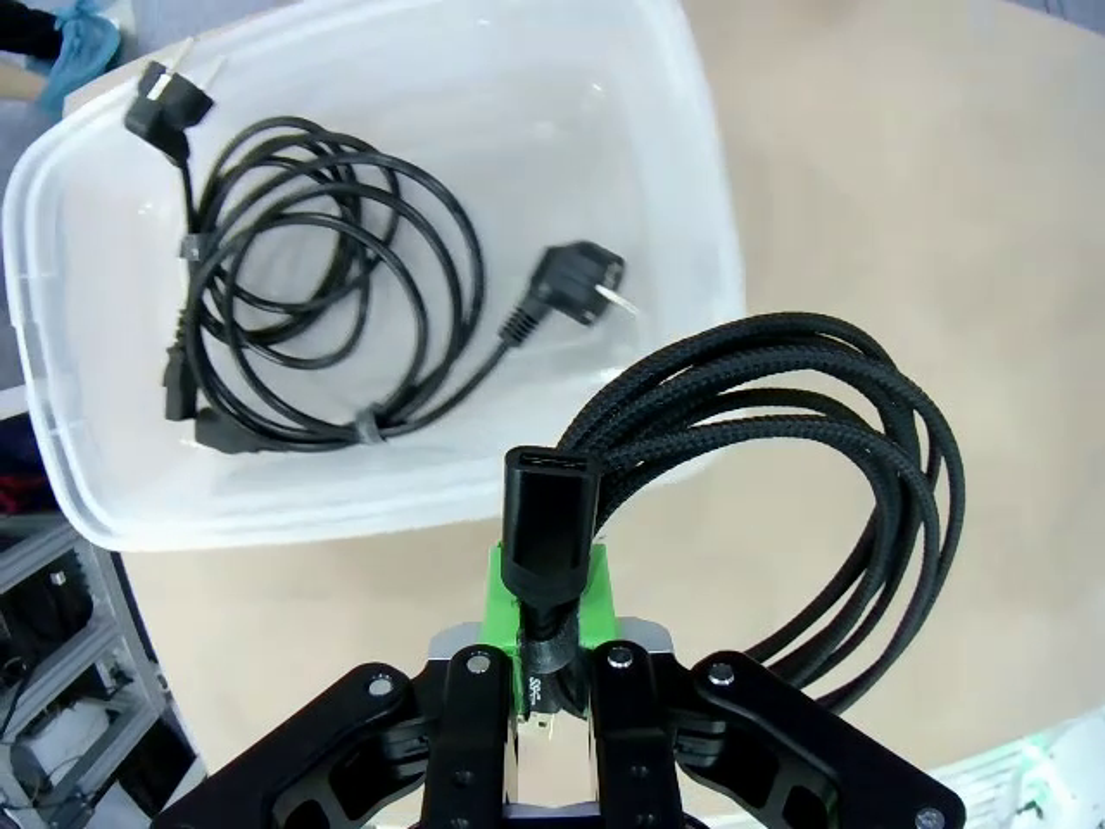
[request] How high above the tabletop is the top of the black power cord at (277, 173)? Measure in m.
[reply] 0.142 metres
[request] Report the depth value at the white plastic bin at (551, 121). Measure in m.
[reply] 0.301 metres
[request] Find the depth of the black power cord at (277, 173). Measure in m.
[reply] 0.301 metres
